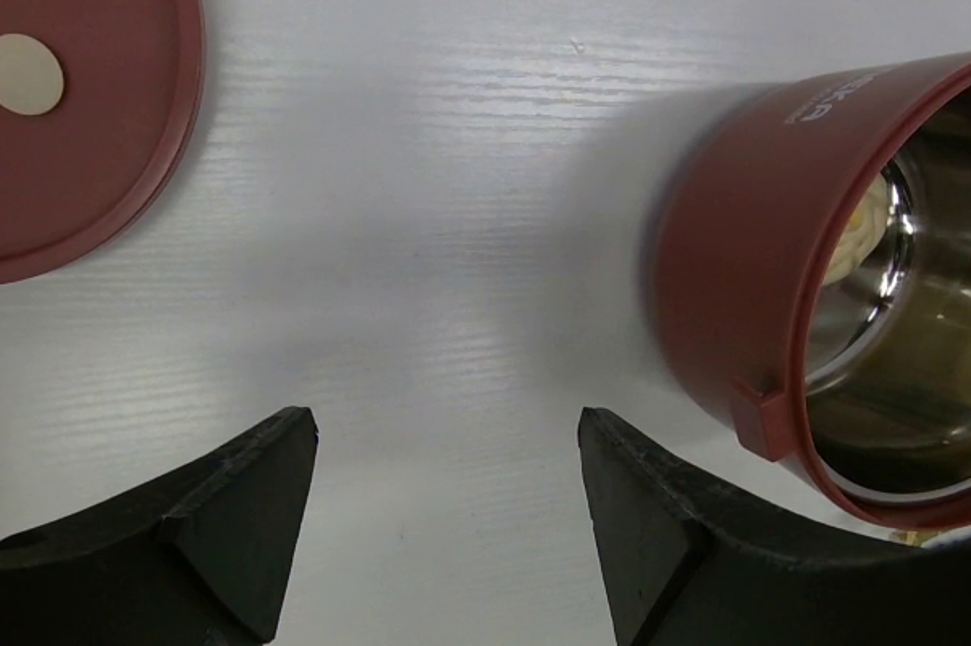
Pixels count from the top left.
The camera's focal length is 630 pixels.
Is the tool tip left of the dark-red round lid at (47,186)? no
what's the forward distance to the dark-red round lid at (47,186) from the fingertips along the approach axis
Tell me briefly. Something like 73 mm.
